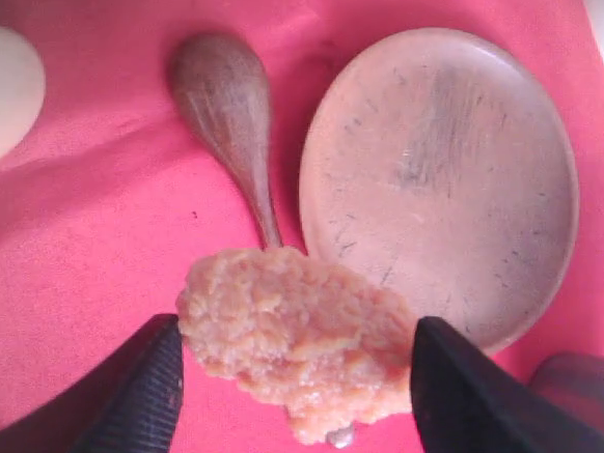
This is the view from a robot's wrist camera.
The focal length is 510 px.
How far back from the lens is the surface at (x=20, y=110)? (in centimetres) about 15.7 centimetres
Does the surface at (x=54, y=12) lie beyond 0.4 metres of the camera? nope
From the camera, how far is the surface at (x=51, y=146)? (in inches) about 7.3 inches
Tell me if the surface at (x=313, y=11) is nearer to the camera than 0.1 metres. nope
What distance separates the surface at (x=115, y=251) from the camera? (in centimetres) about 19.3 centimetres
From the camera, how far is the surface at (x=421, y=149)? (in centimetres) about 23.6 centimetres
